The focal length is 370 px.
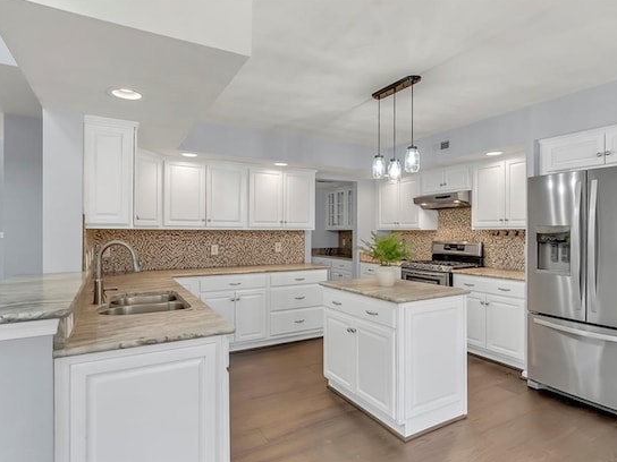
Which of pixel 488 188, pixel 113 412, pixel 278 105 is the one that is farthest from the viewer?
pixel 488 188

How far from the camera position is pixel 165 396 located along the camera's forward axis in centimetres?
155

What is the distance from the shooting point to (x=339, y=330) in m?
2.83

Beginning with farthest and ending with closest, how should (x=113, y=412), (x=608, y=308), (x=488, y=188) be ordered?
(x=488, y=188), (x=608, y=308), (x=113, y=412)

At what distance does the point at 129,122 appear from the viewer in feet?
8.66

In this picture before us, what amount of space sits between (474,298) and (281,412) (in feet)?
7.69

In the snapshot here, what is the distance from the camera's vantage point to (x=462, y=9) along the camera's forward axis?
1843 mm

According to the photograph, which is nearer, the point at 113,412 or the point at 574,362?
the point at 113,412

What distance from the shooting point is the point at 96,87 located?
6.62 ft

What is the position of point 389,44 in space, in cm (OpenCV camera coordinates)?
(49, -113, 221)

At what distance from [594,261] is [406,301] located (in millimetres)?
1529

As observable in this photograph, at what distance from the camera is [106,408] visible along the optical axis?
1453mm

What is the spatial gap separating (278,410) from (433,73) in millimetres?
2711

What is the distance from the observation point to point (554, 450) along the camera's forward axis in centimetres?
213

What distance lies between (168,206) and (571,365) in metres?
4.04

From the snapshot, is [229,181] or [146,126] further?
[229,181]

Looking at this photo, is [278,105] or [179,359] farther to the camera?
[278,105]

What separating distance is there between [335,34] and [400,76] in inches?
29.1

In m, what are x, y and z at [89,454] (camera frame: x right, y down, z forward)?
(-0.83, 0.85, 1.42)

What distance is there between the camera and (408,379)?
7.52 feet

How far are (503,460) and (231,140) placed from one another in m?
3.64

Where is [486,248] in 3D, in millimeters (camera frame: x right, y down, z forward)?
(2196, 217, 4420)

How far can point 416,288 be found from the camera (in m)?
2.65
